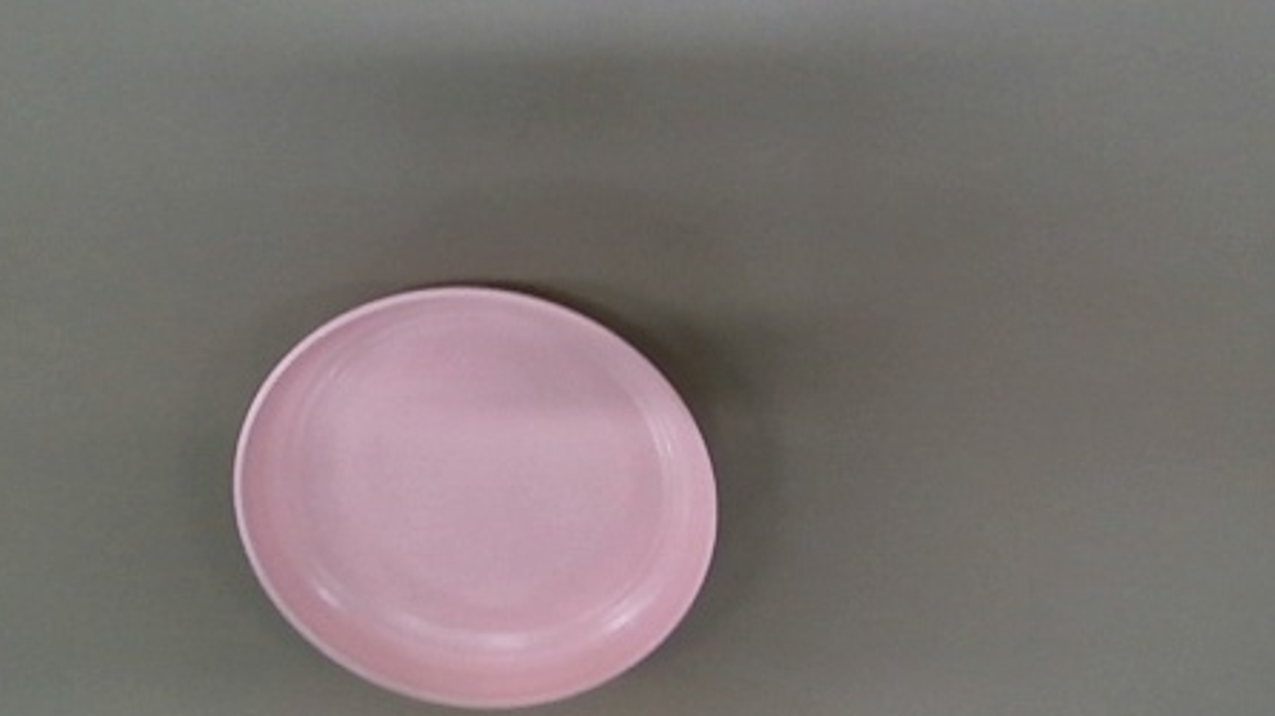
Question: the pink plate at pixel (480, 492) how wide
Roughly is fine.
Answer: Approx. 8 inches.

